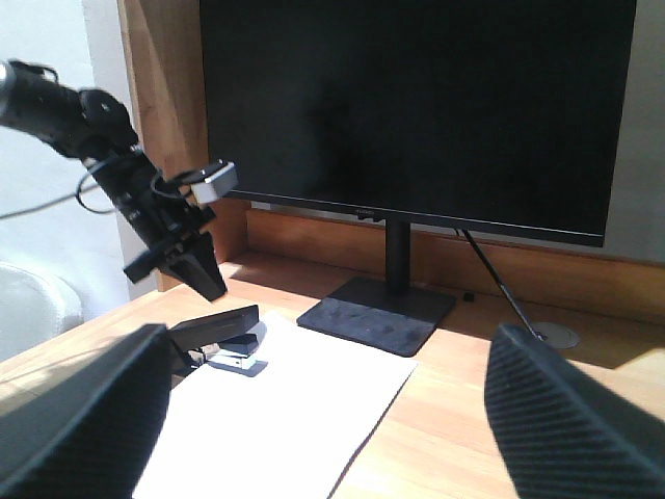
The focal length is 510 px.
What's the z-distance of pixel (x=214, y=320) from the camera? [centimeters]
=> 58 centimetres
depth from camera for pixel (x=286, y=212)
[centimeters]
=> 94 centimetres
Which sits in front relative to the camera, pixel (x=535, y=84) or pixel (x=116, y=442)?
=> pixel (x=116, y=442)
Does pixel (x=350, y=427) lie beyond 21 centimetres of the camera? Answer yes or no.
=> yes
